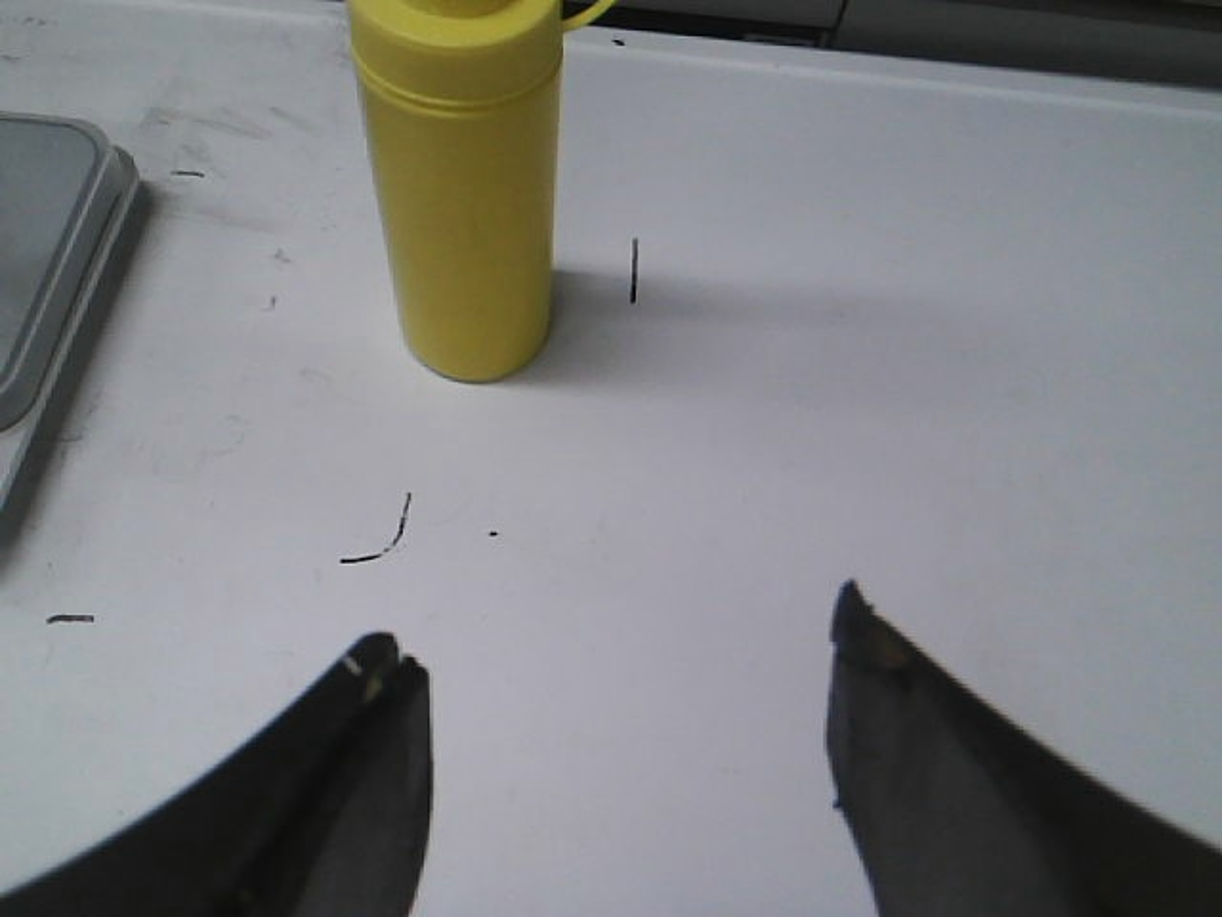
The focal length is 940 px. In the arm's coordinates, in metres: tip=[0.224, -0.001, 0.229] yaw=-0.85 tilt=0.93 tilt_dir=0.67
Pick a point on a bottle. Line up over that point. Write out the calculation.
Bottle: at (461, 75)
Spot straight below the gripper: (590, 906)
Gap right in the picture ≈ -0.039 m
Gap up in the picture ≈ 0.189 m
Picture right, in the arm's axes = (cos(yaw), sin(yaw)) = (cos(-0.85), sin(-0.85)) = (0.660, -0.751)
Picture up, in the arm's axes = (-sin(yaw), cos(yaw)) = (0.751, 0.660)
Move = gap right * picture right + gap up * picture up = -0.039 * (0.660, -0.751) + 0.189 * (0.751, 0.660) = (0.116, 0.154) m
New position = tip + move = (0.224, -0.001) + (0.116, 0.154) = (0.340, 0.153) m
Length of the move = sqrt(0.116^2 + 0.154^2) = 0.193 m
Already lined up (within 0.02 m)? 0.193 >= 0.02, so no
